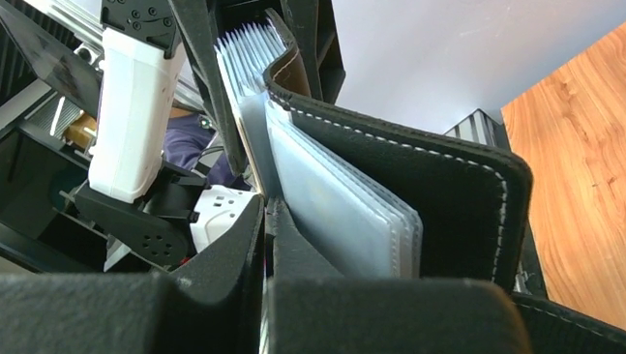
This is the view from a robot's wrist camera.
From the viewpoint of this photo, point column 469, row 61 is 61.9 centimetres away.
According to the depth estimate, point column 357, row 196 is 9.8 centimetres from the camera.
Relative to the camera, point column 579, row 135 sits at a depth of 48.0 centimetres.
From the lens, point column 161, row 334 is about 3.5 centimetres away.
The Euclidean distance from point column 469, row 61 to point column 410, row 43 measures 9.1 centimetres.
